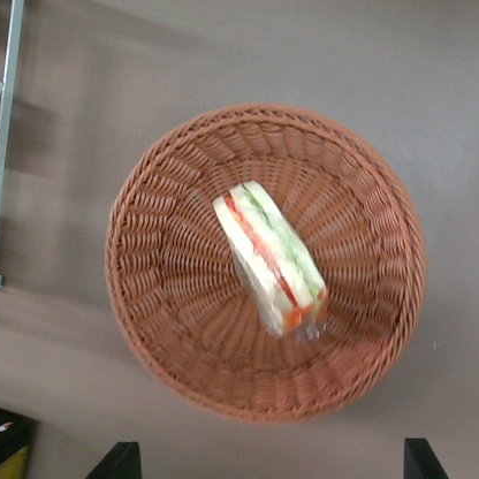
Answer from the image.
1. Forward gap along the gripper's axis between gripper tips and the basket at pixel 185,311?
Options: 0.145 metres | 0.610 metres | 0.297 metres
0.297 metres
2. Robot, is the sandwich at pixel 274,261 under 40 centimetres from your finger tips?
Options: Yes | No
Yes
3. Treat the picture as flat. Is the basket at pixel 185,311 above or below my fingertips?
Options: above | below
above
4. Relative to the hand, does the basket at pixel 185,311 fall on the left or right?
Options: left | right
left
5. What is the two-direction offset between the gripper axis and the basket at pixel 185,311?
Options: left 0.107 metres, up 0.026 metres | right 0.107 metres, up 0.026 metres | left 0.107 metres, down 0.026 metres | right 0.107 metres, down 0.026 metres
left 0.107 metres, down 0.026 metres
